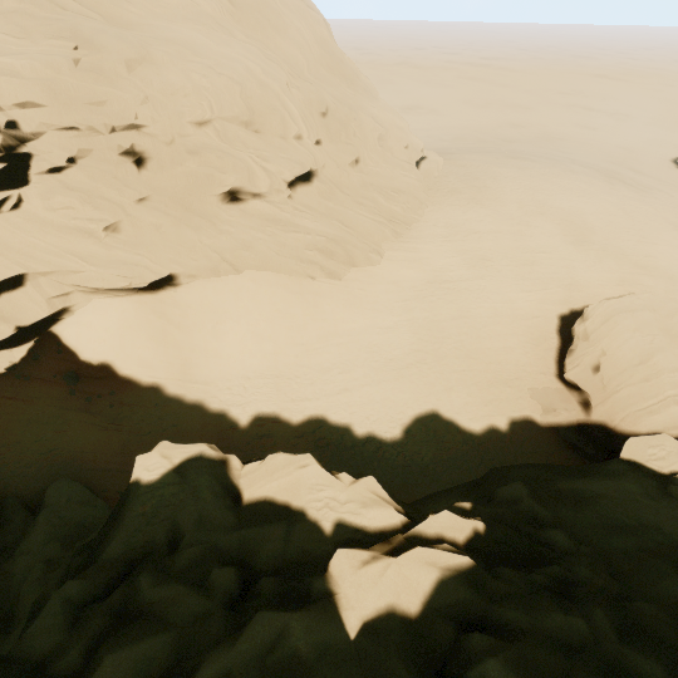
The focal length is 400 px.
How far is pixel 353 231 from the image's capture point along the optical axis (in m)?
29.5

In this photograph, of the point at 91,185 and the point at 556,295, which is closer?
the point at 91,185

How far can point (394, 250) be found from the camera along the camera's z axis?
3054cm

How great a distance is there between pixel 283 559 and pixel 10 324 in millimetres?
19441

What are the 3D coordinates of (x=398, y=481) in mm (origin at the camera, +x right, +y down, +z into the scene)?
(3035, 7268, 19932)

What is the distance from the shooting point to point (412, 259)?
1197 inches

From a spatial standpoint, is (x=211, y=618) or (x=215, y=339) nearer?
(x=211, y=618)

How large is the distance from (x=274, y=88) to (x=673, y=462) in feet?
91.0

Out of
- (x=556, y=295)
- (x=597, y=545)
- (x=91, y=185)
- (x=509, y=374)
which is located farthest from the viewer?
(x=556, y=295)

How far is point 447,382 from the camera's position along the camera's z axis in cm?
2436

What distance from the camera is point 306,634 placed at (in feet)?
15.7

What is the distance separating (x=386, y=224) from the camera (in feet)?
102

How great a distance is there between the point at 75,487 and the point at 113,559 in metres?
8.78

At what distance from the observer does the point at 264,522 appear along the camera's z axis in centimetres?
772

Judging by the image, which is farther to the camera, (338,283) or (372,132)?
(372,132)

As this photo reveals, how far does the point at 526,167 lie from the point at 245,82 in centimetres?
3470

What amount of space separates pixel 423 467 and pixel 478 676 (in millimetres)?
16322

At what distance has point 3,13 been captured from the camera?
66.6 ft

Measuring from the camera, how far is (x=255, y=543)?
24.2 feet

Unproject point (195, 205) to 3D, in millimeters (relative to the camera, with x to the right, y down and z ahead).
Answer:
(-8438, -7783, 24266)

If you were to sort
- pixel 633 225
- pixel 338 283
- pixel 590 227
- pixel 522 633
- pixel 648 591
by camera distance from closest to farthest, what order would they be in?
pixel 522 633 < pixel 648 591 < pixel 338 283 < pixel 590 227 < pixel 633 225

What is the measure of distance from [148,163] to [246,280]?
805 cm

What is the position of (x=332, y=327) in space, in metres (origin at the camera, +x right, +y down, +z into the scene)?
(-0.43, -0.70, 26.15)
